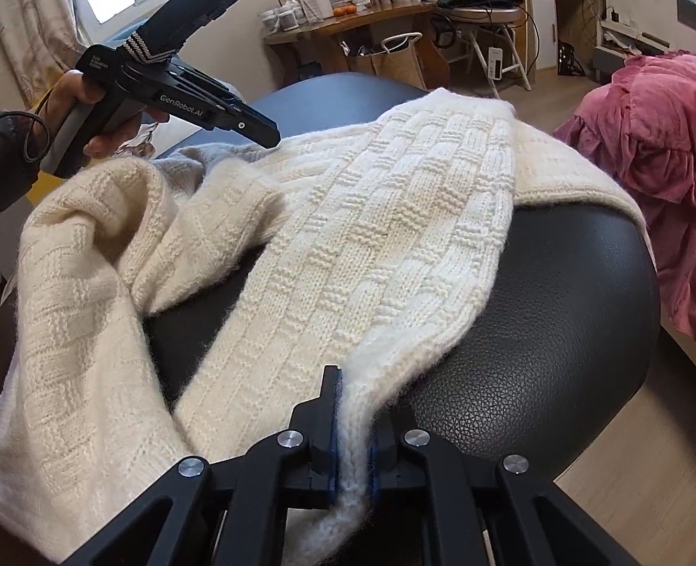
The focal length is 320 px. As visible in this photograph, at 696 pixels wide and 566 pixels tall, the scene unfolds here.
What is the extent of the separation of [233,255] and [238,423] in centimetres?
9.7

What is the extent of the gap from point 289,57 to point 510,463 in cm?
152.1

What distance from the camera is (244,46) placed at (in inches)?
41.62

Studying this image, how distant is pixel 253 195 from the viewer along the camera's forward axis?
18.1 cm

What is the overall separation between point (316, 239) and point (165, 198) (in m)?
0.105

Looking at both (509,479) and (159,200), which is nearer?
(509,479)

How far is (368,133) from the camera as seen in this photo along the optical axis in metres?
0.218

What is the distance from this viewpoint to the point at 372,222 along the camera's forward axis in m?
0.160

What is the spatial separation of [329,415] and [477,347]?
75 millimetres

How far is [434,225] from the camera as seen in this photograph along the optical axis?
5.94 inches

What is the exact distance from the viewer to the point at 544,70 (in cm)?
132.3

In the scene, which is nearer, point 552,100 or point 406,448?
point 406,448

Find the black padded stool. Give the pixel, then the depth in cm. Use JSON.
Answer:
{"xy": [535, 362], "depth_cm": 11.8}

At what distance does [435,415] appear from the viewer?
0.117 metres

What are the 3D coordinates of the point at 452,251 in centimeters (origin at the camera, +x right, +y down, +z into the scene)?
(4.7, -1.4, 14.0)

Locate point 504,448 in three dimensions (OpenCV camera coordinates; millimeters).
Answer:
(61, 64, 103)

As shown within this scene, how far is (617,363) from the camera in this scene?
10.7 cm

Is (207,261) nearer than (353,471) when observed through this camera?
No
